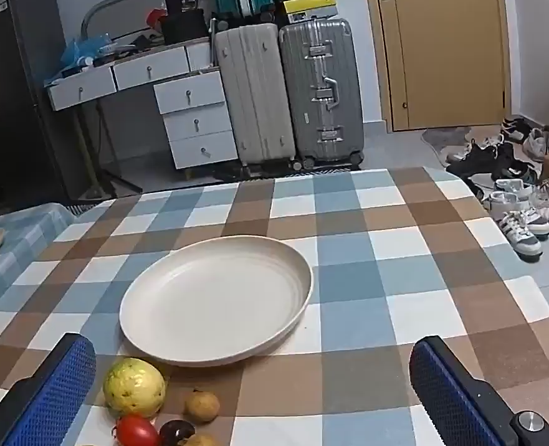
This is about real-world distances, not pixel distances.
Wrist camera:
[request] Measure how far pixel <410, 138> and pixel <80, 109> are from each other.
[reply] About 1998 millimeters
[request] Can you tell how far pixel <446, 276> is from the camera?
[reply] About 369 millimeters
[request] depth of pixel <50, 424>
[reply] About 70 millimeters
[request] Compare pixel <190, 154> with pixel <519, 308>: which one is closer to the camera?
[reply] Pixel <519, 308>
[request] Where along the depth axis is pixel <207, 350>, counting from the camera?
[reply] About 328 millimeters
